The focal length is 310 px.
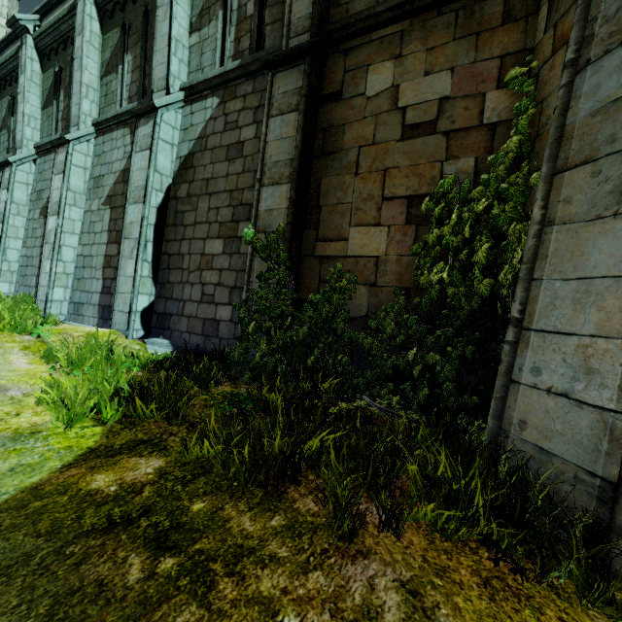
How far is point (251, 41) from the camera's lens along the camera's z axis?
6.16 meters

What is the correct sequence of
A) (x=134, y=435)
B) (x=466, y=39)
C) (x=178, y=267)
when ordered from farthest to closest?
(x=178, y=267) > (x=466, y=39) > (x=134, y=435)

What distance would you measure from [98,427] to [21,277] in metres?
10.8

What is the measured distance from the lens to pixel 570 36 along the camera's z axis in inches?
96.7

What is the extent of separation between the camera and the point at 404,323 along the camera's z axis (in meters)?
3.92

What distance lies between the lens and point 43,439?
2.47m

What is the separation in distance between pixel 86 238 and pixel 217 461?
8.81 m

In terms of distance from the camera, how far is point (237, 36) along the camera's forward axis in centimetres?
636

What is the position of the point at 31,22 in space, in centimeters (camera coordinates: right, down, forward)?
(-919, -948, 1023)

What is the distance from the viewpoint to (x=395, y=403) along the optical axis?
12.1 feet

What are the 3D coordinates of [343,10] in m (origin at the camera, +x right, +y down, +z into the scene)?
(0.55, -5.08, 5.25)

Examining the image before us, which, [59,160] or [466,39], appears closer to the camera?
[466,39]

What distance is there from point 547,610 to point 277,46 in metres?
7.65

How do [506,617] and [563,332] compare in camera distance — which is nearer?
[506,617]

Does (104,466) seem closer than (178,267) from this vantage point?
Yes

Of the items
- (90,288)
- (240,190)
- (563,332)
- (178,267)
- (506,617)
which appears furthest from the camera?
(90,288)

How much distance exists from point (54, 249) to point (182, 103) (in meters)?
5.05

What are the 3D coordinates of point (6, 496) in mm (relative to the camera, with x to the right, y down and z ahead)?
(-1759, 1069, 1796)

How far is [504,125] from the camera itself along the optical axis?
391 centimetres

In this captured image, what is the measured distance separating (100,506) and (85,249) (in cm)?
875

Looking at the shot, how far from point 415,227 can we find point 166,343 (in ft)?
16.8

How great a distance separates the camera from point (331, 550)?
62.1 inches

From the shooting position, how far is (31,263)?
994cm
